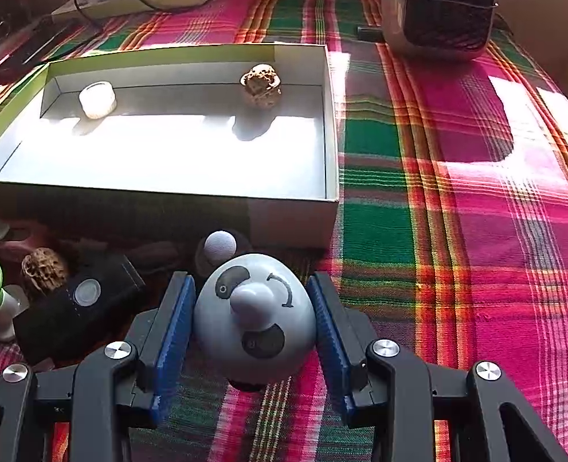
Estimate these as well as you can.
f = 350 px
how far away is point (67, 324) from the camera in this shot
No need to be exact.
5 inches
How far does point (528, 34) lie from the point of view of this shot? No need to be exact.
17 inches
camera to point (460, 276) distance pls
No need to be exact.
6 inches
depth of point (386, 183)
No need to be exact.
8 inches
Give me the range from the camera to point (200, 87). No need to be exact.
10 inches
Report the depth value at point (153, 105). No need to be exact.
9 inches
